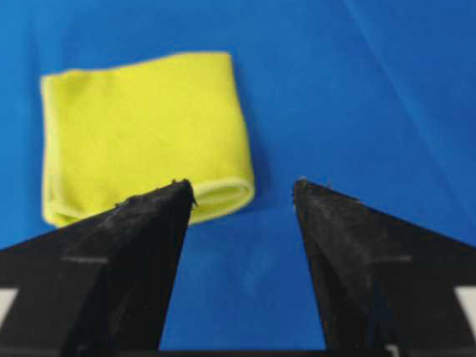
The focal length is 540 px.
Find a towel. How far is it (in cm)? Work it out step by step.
Position in the image: (132, 128)
Opposite edges: (45, 141), (246, 136)
Apparent size = sqrt((246 - 45)**2 + (141 - 136)**2) = 201 px
True size ~ 15.0 cm
Distance from the camera = focal length * true size / apparent size = 540 * 15.0 / 201 = 40.3 cm
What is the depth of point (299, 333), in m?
0.328
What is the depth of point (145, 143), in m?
0.399
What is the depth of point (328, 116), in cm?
42.4
